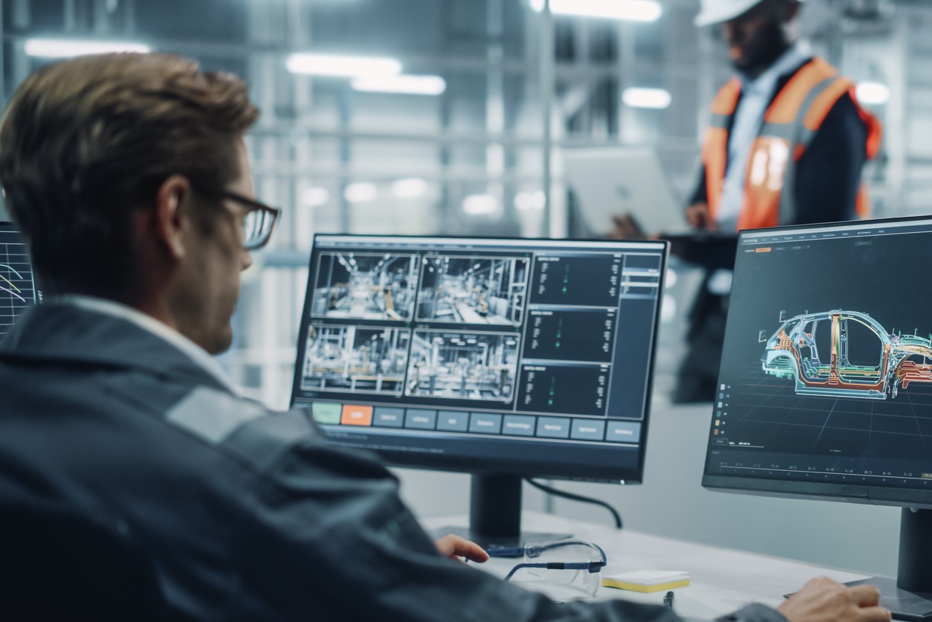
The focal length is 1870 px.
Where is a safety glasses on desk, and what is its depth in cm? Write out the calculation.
Position in the image: (564, 568)
Edge pixels: (513, 567), (607, 565)
Size in pixels = √((607 - 513)² + (567 - 565)²) = 94 px
True size ≈ 12.4 cm
Depth = focal length · true size / size in pixels = 1870 · 12.4 / 94 = 246.7 cm
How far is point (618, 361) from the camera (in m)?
2.678
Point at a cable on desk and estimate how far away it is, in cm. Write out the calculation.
Position in the image: (580, 499)
Edge pixels: (525, 480), (621, 518)
Size in pixels = √((621 - 525)² + (518 - 480)²) = 103 px
True size ≈ 16.8 cm
Depth = focal length · true size / size in pixels = 1870 · 16.8 / 103 = 305.0 cm
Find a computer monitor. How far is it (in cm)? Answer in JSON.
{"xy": [903, 376], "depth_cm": 235.6}
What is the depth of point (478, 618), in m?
1.759
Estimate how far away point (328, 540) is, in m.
1.695
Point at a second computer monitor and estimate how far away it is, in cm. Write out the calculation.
Position in the image: (484, 357)
Edge pixels: (301, 337), (652, 372)
Size in pixels = √((652 - 301)² + (372 - 337)²) = 353 px
True size ≈ 52.2 cm
Depth = focal length · true size / size in pixels = 1870 · 52.2 / 353 = 276.5 cm
